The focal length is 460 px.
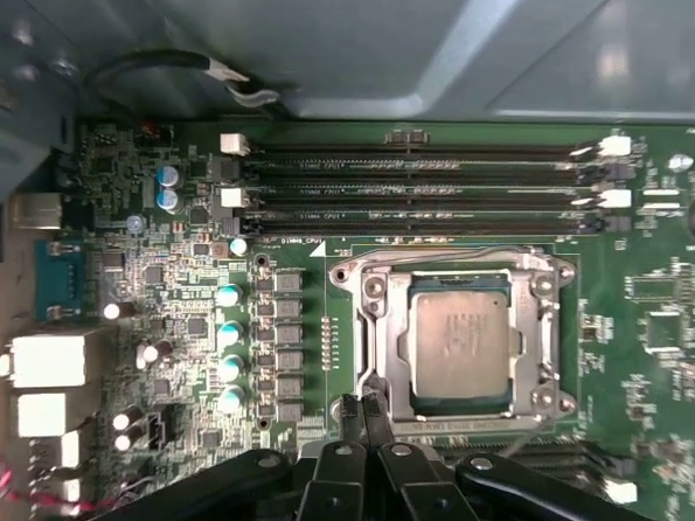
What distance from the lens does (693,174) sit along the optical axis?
0.205 m

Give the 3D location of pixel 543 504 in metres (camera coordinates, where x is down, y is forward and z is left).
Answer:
(0.049, 0.092, -0.039)

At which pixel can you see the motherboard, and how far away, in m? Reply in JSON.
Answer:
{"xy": [141, 325], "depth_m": 0.187}

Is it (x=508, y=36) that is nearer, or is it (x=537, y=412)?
(x=508, y=36)

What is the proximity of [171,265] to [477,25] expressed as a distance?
141 millimetres

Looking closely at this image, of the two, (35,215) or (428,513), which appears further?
(35,215)

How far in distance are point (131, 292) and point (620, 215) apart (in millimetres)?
209

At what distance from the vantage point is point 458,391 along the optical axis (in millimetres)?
189

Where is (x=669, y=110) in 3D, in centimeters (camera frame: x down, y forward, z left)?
(-6.1, 19.0, -13.2)

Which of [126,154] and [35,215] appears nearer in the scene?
[35,215]

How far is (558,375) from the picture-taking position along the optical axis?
200 mm

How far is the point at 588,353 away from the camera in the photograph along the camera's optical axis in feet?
0.660

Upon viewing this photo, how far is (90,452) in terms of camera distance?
0.591 ft

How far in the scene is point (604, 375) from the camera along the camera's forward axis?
20.2 cm

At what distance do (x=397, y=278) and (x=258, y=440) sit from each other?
89 mm

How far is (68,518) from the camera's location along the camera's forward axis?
0.573 ft

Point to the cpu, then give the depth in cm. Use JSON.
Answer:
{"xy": [461, 344], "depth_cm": 18.9}

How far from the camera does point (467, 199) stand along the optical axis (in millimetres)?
191

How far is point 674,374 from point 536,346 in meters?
0.068
